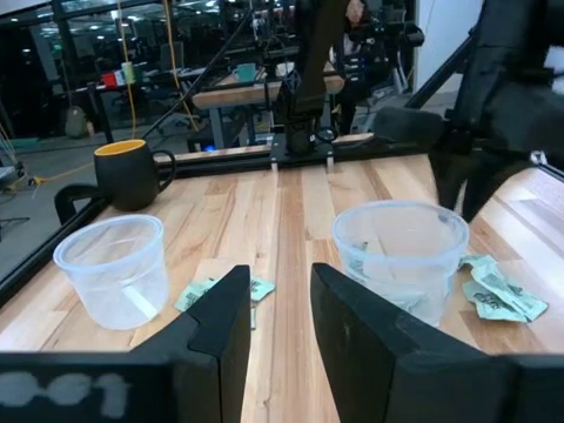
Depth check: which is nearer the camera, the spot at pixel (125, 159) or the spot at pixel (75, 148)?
The spot at pixel (125, 159).
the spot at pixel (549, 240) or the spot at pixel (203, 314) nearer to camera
The spot at pixel (203, 314).
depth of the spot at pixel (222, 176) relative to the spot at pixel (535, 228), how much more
29.2 cm.
